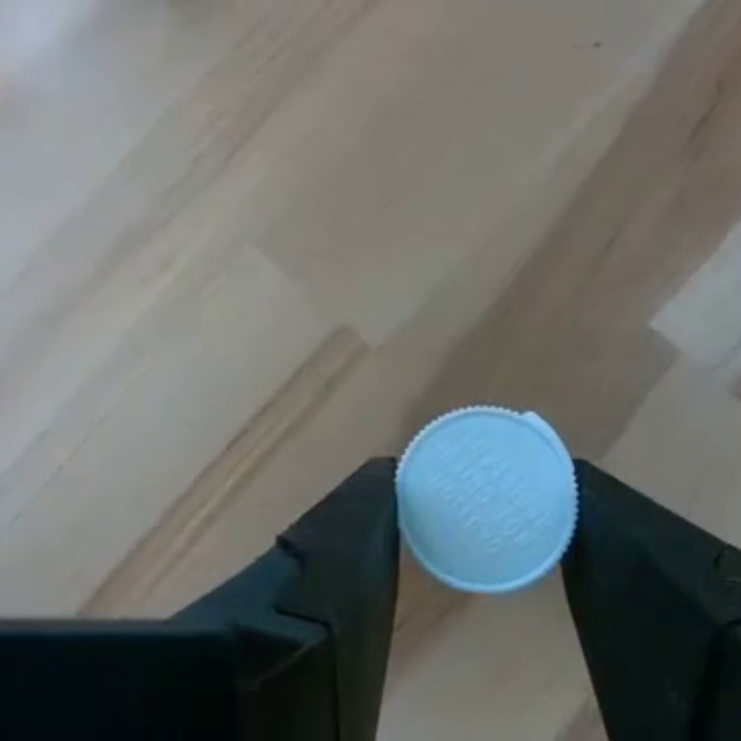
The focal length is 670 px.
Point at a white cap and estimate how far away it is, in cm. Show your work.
Pixel: (486, 470)
Endpoints: (486, 408), (486, 591)
Size in pixels = 591 - 408 = 183 px
Actual size ≈ 2.5 cm
Distance from the camera = focal length · actual size / size in pixels = 670 · 2.5 / 183 = 9.2 cm
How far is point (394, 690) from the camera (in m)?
0.146
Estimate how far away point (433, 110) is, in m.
0.168
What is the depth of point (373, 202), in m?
0.166
